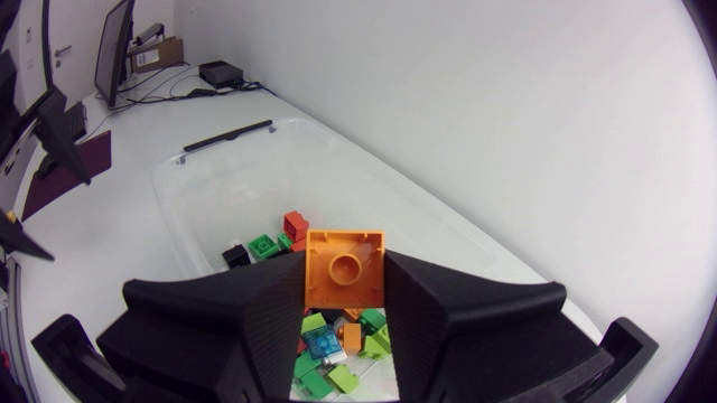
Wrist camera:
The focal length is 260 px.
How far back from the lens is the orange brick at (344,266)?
It's roughly 9.7 cm from the lens.
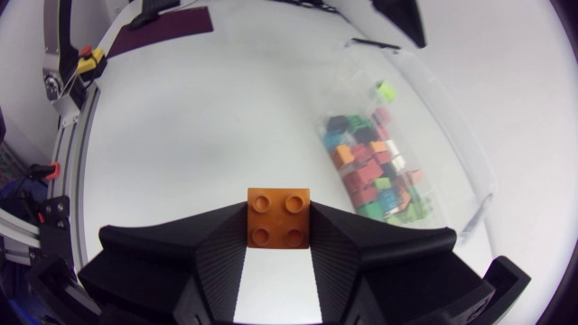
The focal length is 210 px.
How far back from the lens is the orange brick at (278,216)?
It's roughly 9.4 cm from the lens.
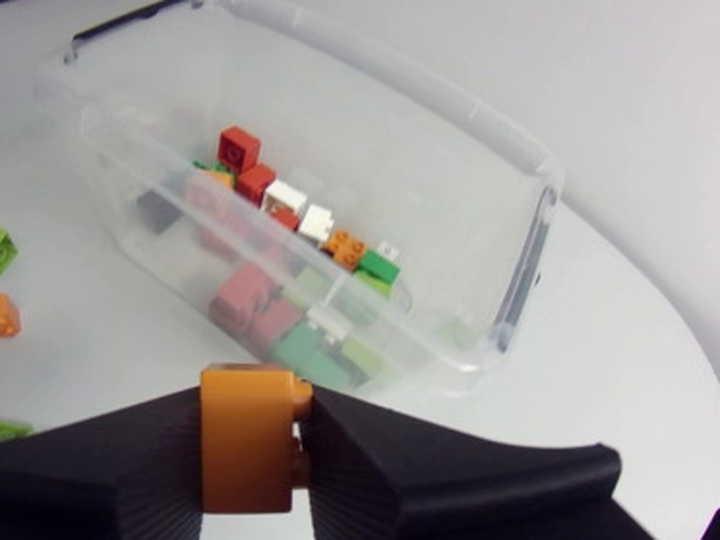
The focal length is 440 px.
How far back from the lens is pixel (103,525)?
It's roughly 3.4 cm from the lens.
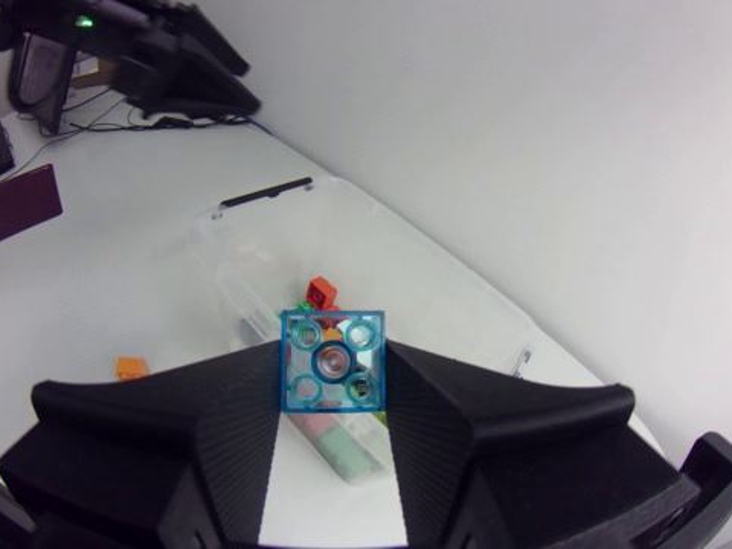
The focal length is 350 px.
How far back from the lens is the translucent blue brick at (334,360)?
It's roughly 9.8 cm from the lens.
